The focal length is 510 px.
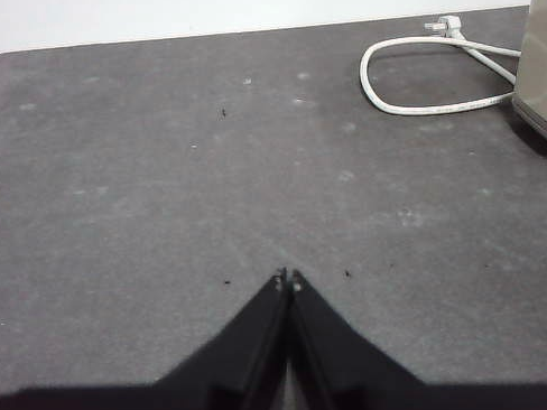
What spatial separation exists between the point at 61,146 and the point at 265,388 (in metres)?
0.431

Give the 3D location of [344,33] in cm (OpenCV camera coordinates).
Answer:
(9.9, -24.0, 69.9)

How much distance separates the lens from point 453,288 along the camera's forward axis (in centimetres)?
29.2

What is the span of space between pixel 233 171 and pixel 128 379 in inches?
7.67

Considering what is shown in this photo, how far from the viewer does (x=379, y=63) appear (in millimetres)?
590

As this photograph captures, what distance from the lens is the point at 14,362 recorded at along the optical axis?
272 millimetres

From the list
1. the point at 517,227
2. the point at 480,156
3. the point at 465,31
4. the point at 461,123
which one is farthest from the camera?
the point at 465,31

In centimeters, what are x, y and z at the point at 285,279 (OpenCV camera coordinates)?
(0.3, 1.8, 12.6)

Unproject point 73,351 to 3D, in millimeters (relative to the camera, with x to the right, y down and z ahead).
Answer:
(-105, 77, 275)

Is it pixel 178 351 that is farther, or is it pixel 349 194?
pixel 349 194

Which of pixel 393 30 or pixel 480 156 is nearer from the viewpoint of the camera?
pixel 480 156

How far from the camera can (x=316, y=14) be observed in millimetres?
738

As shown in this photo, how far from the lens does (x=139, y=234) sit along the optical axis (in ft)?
1.159

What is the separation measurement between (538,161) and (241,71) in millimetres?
348

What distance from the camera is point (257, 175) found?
40.5cm

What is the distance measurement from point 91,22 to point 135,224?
0.466m

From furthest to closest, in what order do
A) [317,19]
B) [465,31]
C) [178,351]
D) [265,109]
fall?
1. [317,19]
2. [465,31]
3. [265,109]
4. [178,351]

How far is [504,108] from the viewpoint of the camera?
472 millimetres

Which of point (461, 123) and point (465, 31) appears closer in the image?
point (461, 123)

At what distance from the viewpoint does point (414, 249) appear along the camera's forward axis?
0.321 m

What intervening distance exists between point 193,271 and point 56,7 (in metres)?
0.546

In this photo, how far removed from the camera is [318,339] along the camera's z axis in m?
0.093

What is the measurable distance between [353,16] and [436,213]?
0.491 meters
